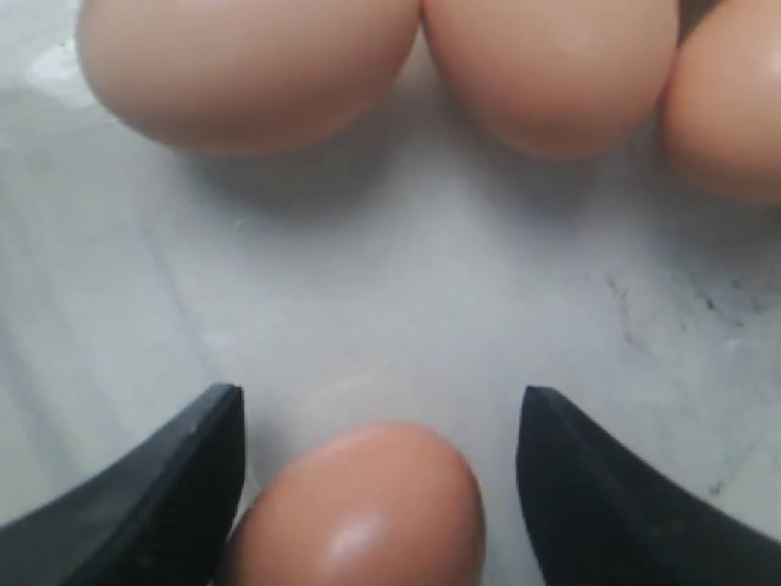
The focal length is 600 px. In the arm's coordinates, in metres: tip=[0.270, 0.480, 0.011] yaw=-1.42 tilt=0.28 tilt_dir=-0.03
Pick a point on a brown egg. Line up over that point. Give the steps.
Brown egg: pixel (381, 507)
Where the gripper would land: (385, 427)
Offset right in the image: about -0.002 m
Offset up in the image: about -0.002 m
Image right, in the arm's axes = (cos(yaw), sin(yaw)) = (cos(-1.42), sin(-1.42)) = (0.150, -0.989)
Image up, in the arm's axes = (-sin(yaw), cos(yaw)) = (0.989, 0.150)
Move = offset right * image right + offset up * image up = -0.002 * (0.150, -0.989) + (-0.002) * (0.989, 0.150) = (-0.002, 0.002) m
New position = tip + move = (0.270, 0.480) + (-0.002, 0.002) = (0.268, 0.482) m
Length of the move = sqrt((-0.002)^2 + 0.002^2) = 0.003 m
Lined up to begin with (within 0.02 m)? 0.003 < 0.02, so yes
